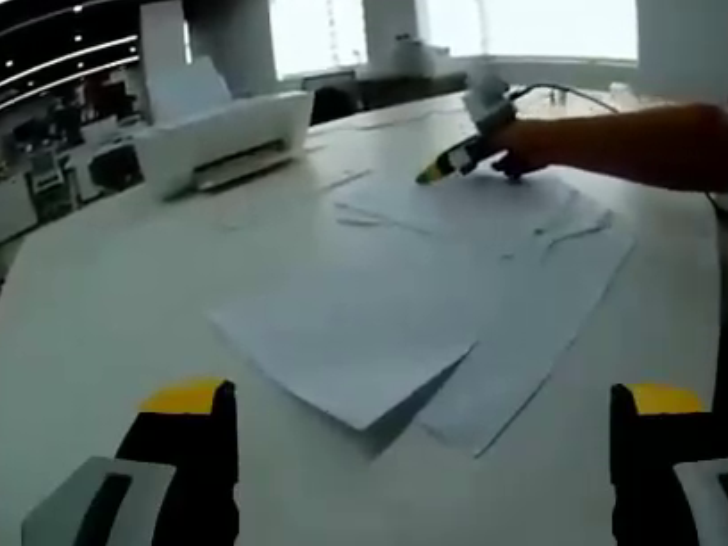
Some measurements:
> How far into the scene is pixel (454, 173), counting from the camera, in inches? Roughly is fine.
roughly 24 inches
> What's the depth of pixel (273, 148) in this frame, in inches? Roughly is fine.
roughly 35 inches
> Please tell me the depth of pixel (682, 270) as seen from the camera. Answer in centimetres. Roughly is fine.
roughly 28 centimetres
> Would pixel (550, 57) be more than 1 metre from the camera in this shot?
yes
